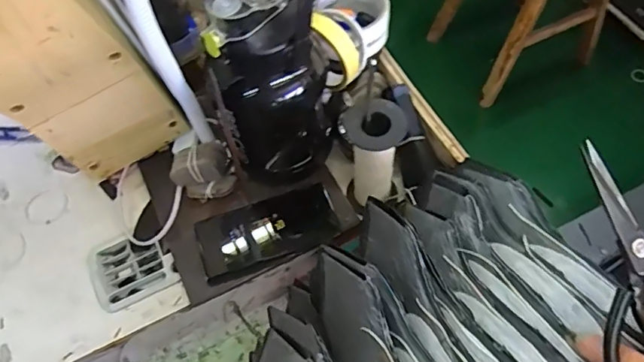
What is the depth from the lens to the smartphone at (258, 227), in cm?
56.7
